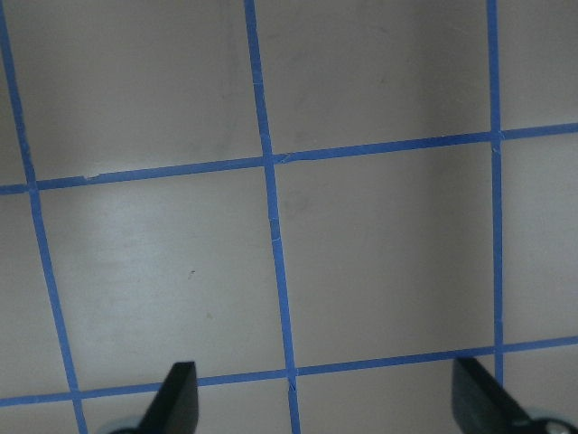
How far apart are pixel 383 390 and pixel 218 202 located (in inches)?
11.28

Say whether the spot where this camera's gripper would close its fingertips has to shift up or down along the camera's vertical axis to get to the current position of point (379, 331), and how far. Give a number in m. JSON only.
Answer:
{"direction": "down", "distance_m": 0.071}

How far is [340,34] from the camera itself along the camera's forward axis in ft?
1.38

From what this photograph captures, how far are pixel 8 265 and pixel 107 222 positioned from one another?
11.9 cm

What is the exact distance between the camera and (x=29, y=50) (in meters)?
0.41

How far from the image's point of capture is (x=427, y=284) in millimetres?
466

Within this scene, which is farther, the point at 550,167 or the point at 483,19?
the point at 550,167

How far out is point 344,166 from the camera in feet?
1.45

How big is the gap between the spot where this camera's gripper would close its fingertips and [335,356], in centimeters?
33.6

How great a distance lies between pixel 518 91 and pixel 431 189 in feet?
0.44

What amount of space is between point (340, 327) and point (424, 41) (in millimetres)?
316

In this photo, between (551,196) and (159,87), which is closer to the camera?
(159,87)

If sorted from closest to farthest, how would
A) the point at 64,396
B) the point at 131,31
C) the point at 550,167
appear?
the point at 131,31, the point at 550,167, the point at 64,396

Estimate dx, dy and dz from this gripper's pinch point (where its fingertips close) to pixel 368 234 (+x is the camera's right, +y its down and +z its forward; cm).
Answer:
(7.2, -3.9, 29.5)

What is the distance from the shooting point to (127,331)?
0.47 m

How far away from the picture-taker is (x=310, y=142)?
437mm

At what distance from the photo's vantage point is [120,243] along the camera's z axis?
450mm

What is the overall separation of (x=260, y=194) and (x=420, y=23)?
0.773 ft

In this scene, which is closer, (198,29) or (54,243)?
(198,29)

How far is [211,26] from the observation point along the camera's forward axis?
16.34 inches

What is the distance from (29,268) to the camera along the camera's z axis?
0.45 m

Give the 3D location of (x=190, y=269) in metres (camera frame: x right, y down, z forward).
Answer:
(-0.109, 0.057, 0.457)

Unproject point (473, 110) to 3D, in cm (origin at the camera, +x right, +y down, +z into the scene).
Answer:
(19.0, -11.0, 43.5)

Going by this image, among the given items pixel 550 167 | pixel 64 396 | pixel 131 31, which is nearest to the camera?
pixel 131 31

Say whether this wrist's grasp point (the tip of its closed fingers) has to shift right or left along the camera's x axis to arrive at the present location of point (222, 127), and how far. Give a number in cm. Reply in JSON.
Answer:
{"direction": "left", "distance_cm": 8.2}

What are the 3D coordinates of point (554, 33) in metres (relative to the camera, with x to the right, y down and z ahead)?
(0.269, -0.186, 0.424)

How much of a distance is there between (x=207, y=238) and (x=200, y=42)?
0.20 m
